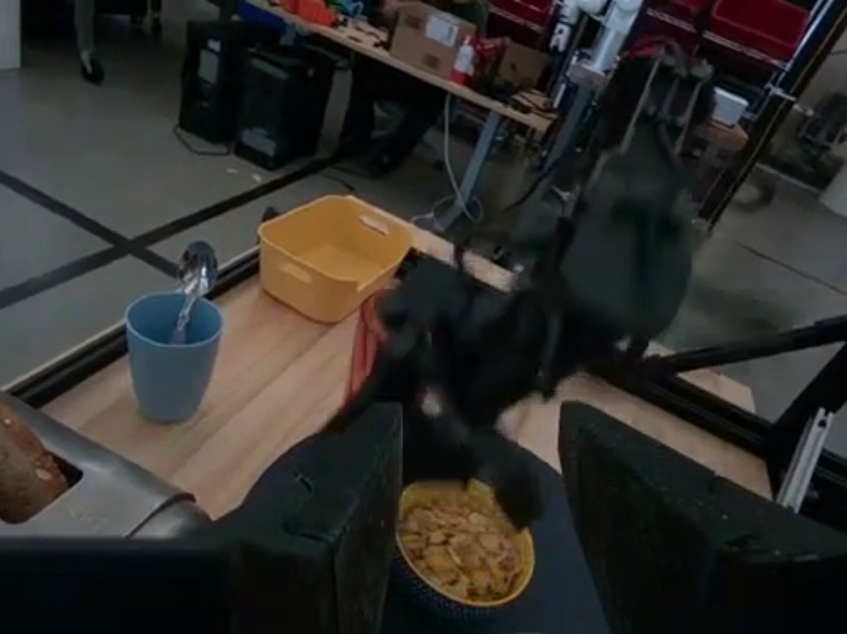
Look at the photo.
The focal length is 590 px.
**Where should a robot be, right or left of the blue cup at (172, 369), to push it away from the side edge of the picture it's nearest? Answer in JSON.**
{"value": "left"}

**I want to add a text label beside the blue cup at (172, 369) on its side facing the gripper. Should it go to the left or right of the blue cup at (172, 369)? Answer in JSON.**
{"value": "right"}

